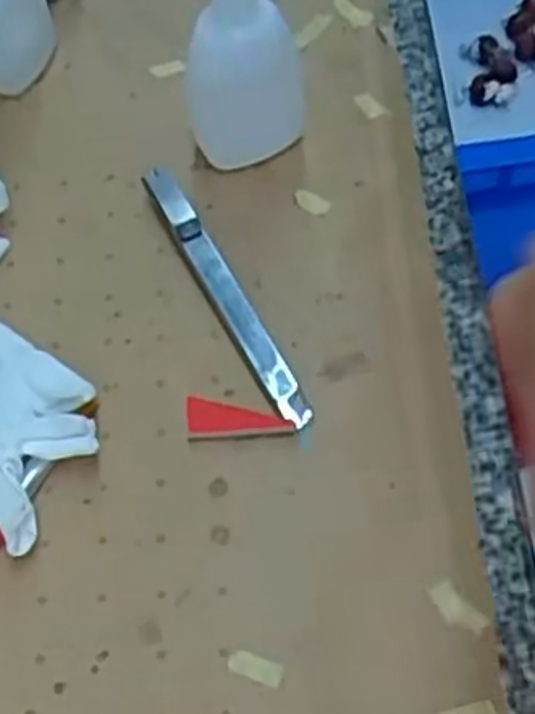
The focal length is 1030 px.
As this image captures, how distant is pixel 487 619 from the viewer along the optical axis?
0.326 m

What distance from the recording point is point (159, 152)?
431 mm

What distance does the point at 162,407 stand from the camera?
0.369 metres

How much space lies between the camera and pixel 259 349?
0.372 metres

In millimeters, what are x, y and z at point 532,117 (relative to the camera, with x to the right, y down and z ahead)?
(187, -169, 776)

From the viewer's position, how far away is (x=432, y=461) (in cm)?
35.7

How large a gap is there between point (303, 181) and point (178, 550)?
0.531 ft

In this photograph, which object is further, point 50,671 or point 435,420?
point 435,420

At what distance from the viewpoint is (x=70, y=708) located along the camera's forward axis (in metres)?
0.312

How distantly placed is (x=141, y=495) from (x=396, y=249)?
140 millimetres

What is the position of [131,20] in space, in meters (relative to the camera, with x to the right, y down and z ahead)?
(-0.063, -0.154, 0.486)

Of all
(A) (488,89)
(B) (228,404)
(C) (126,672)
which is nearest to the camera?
(C) (126,672)

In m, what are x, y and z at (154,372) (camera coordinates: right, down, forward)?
(-0.042, 0.006, 0.377)

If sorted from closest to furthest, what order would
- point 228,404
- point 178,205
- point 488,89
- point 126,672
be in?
point 126,672 → point 228,404 → point 178,205 → point 488,89

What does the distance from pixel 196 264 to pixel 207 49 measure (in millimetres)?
77

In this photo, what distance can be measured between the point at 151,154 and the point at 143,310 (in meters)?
0.076

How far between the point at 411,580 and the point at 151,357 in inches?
4.88

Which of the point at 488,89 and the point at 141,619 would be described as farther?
the point at 488,89

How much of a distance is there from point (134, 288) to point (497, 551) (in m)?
0.165

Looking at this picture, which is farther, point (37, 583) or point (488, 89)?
point (488, 89)

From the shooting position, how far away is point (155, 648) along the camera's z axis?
32.1cm

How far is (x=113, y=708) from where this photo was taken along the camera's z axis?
0.312 metres

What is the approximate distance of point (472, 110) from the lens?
782 mm
